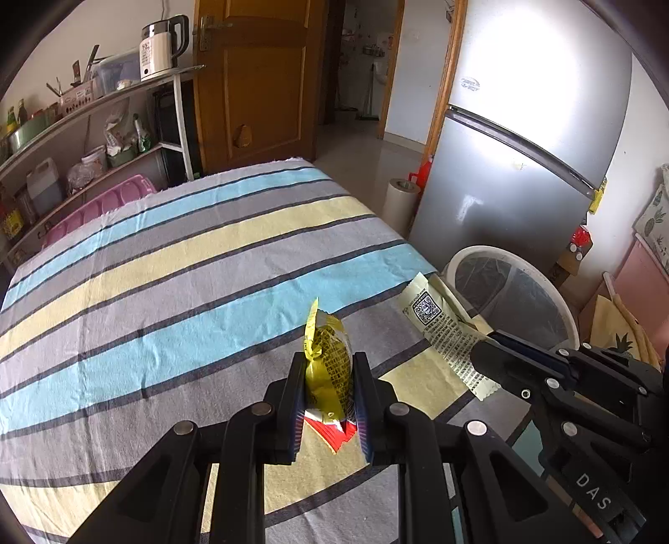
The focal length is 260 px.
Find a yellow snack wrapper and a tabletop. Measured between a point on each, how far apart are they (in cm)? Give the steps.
Yellow snack wrapper: pixel (328, 360), depth ≈ 10.1 cm
Tabletop: pixel (167, 260), depth ≈ 21.5 cm
Gap across the image ≈ 17.1 cm
Depth gap = 21.5 - 10.1 = 11.4 cm
Distance = sqrt(gap across the image^2 + depth gap^2) = sqrt(17.1^2 + 11.4^2) = 20.6 cm
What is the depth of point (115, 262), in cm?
20.5
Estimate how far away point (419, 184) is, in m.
1.040
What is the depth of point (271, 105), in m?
1.052
